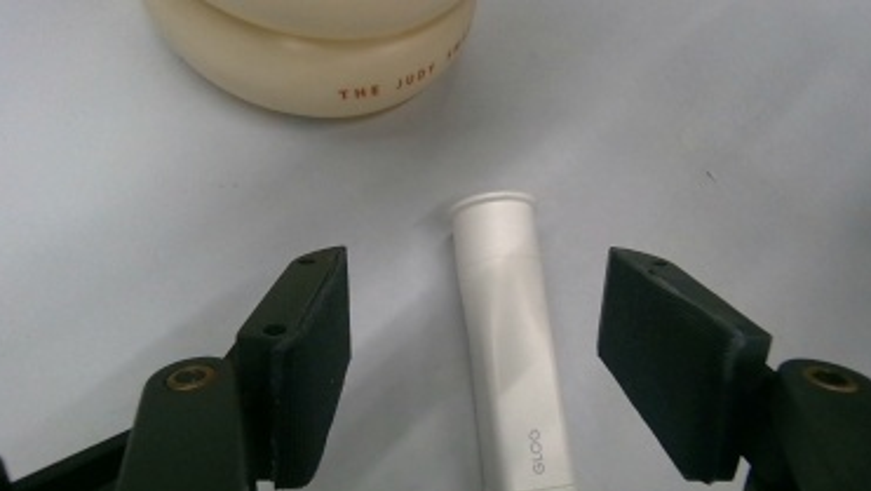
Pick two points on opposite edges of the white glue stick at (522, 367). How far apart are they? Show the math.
Physical span ≈ 2.2 cm
Opposite edges: (473, 375), (554, 362)
Span in the image = √((554 − 473)² + (375 − 362)²) = 82 px
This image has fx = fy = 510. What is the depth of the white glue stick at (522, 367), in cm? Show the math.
Distance = focal length × physical span / span in the image = 510 × 2.2 / 82 = 13.7 cm
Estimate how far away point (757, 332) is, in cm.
7.3
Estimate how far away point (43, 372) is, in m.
0.123
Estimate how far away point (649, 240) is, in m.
0.180
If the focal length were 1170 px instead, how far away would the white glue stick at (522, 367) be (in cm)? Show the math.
Distance = focal length × physical span / span in the image = 1170 × 2.2 / 82 = 31.4 cm
